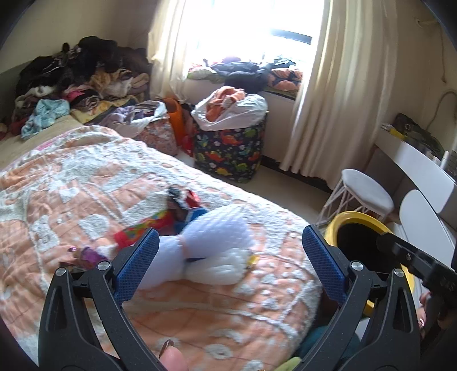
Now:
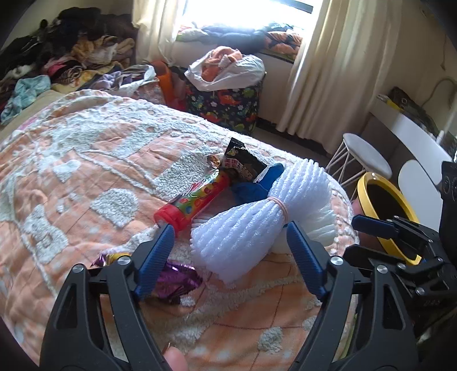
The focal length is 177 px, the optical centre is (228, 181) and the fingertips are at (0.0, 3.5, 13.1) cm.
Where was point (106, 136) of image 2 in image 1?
[101, 172]
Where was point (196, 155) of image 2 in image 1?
[160, 196]
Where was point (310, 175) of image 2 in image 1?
[220, 220]
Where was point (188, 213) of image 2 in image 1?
[132, 238]
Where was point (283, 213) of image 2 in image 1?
[183, 248]
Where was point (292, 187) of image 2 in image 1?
[196, 228]
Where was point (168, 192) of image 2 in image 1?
[131, 222]
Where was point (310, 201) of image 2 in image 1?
[212, 242]
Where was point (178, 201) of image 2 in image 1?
[128, 229]
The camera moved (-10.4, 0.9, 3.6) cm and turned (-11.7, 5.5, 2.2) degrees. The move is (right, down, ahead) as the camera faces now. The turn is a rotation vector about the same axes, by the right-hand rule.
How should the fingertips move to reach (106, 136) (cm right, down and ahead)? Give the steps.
In image 1: (101, 172)
Lens distortion: too large to triangulate
Depth by eye ≈ 24.8 cm
Right of the camera ≈ -21.4 cm
Down from the camera ≈ -8.0 cm
Offset = (right, down, depth) - fingertips = (-21.4, -8.0, 24.8) - (0.0, 3.5, 13.1) = (-21.4, -11.5, 11.7) cm
Between the fingers? no
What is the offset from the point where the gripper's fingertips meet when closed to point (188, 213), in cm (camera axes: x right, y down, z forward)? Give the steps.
In image 1: (132, 238)
Lens distortion: too large to triangulate
Depth by eye ≈ 15.8 cm
Right of the camera = (x - centre x) × depth / focal length = (188 - 228) × 15.8 / 177 = -3.6 cm
Down from the camera = (y - centre y) × depth / focal length = (213 - 181) × 15.8 / 177 = 2.9 cm
Offset = (right, down, depth) - fingertips = (-3.6, 2.9, 15.8) - (0.0, 3.5, 13.1) = (-3.6, -0.6, 2.7) cm
Between the fingers? no
